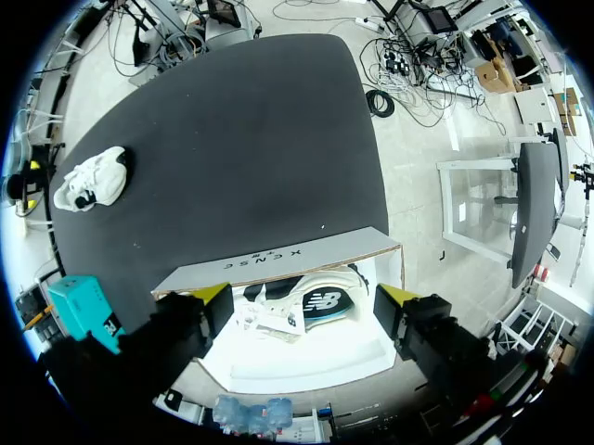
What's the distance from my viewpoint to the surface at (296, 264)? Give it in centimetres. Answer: Its depth is about 24.8 cm.
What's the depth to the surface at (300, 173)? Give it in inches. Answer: I'd say 12.0 in.
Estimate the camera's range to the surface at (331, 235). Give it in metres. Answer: Roughly 0.325 m from the viewpoint.
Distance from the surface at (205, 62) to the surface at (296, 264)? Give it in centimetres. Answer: Roughly 40.3 cm in a straight line.
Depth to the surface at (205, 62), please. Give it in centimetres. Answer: That's 25.3 cm.
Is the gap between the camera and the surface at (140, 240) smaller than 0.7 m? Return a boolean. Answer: true
